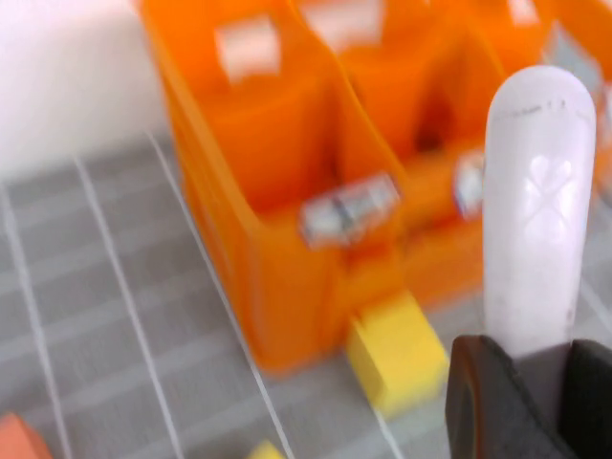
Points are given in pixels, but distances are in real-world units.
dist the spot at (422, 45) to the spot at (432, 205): 10.6 centimetres
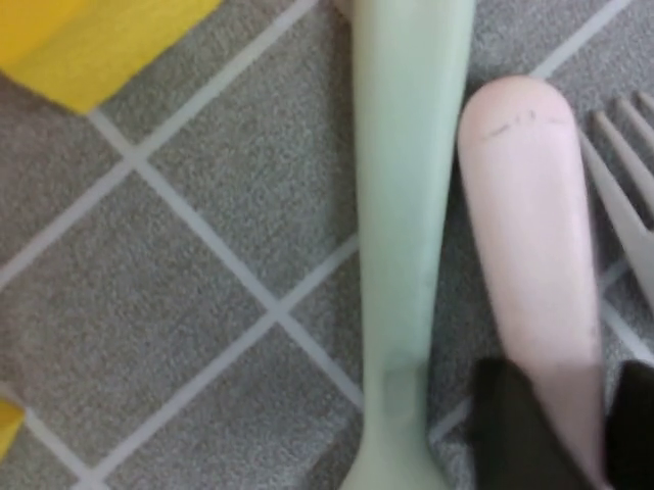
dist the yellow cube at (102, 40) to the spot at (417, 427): 8.2 centimetres
